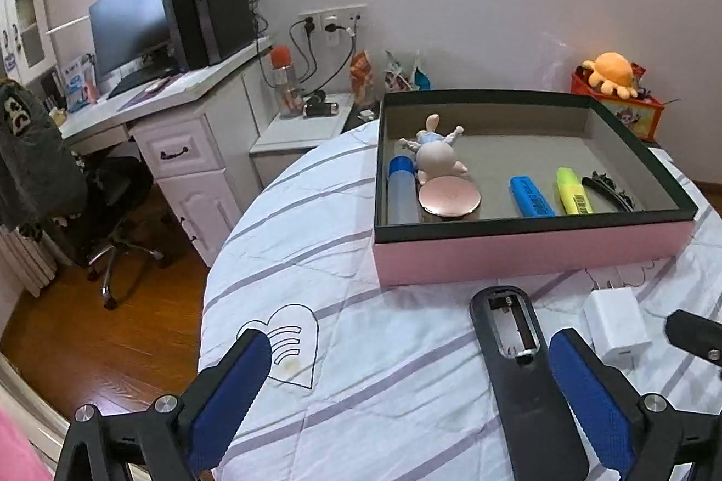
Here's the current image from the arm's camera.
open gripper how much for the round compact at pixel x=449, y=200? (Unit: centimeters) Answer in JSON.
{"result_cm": 4.5}
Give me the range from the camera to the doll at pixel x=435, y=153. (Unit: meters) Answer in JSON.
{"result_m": 0.311}
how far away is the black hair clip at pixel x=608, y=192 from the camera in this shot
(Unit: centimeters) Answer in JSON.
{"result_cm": 30.4}
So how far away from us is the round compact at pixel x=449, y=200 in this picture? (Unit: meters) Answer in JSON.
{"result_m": 0.238}
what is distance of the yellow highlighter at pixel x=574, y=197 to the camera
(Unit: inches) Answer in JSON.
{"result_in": 11.3}
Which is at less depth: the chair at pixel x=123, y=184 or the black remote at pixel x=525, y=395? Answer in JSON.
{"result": "black remote"}
